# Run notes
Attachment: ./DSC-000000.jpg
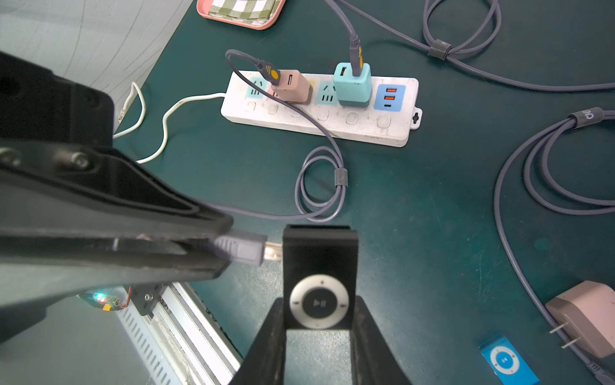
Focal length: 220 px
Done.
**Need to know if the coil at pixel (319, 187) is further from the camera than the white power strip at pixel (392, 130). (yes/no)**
yes

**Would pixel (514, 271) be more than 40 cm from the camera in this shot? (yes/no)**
no

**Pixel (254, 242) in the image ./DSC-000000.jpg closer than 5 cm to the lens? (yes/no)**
no

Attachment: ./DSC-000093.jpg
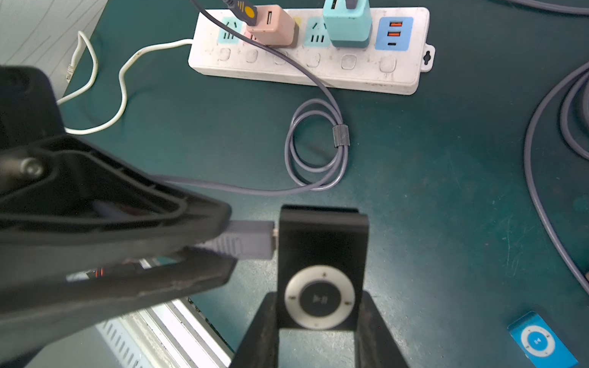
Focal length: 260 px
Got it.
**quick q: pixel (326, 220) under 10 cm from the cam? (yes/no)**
yes

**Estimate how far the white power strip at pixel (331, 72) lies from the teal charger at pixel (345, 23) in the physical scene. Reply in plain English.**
My estimate is 5.2 cm.

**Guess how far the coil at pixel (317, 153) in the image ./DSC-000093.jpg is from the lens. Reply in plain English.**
About 30.6 cm.

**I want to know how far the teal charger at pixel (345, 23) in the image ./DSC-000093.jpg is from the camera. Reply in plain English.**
23.2 cm or so.

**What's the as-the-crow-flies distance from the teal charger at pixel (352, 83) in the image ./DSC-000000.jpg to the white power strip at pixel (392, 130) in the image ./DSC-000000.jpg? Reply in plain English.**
Straight line: 7.3 cm.

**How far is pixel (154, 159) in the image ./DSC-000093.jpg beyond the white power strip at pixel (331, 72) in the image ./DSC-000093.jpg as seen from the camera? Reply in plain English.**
Just about 13.7 cm.

